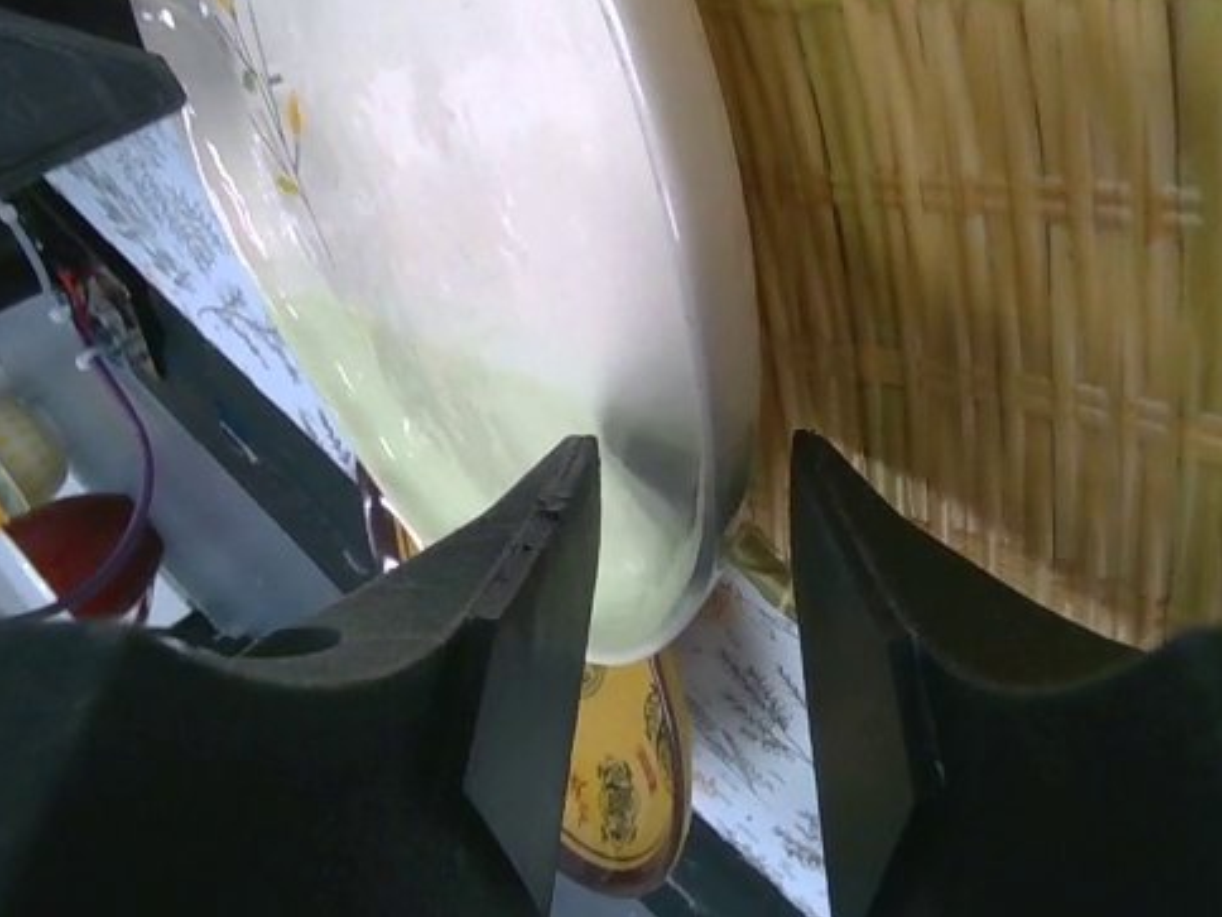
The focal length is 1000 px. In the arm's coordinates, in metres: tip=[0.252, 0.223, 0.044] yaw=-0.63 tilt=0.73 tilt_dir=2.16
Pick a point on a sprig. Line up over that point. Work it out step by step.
Sprig: at (761, 564)
Going straight down, the gripper lands at: (693, 454)
Offset right in the picture ≈ 0.006 m
Offset up in the picture ≈ -0.032 m
Picture right, in the arm's axes = (cos(yaw), sin(yaw)) = (cos(-0.63), sin(-0.63)) = (0.808, -0.589)
Picture up, in the arm's axes = (-sin(yaw), cos(yaw)) = (0.589, 0.808)
Move = offset right × picture right + offset up × picture up = 0.006 × (0.808, -0.589) + (-0.032) × (0.589, 0.808) = (-0.014, -0.029) m
Goal = tip + move = (0.252, 0.223) + (-0.014, -0.029) = (0.238, 0.194) m
Length of the move = √((-0.014)² + (-0.029)²) = 0.032 m
Already lined up (within 0.02 m)? 0.032 ≥ 0.02, so no
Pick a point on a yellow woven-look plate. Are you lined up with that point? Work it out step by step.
Yellow woven-look plate: at (1107, 165)
Going straight down, the gripper lands at: (693, 454)
Offset right in the picture ≈ 0.042 m
Offset up in the picture ≈ 0.054 m
Picture right, in the arm's axes = (cos(yaw), sin(yaw)) = (cos(-0.63), sin(-0.63)) = (0.808, -0.589)
Picture up, in the arm's axes = (-sin(yaw), cos(yaw)) = (0.589, 0.808)
Move = offset right × picture right + offset up × picture up = 0.042 × (0.808, -0.589) + 0.054 × (0.589, 0.808) = (0.066, 0.019) m
Goal = tip + move = (0.252, 0.223) + (0.066, 0.019) = (0.318, 0.242) m
Length of the move = √(0.066² + 0.019²) = 0.069 m
Lined up (within 0.02 m)? 0.069 ≥ 0.02, so no
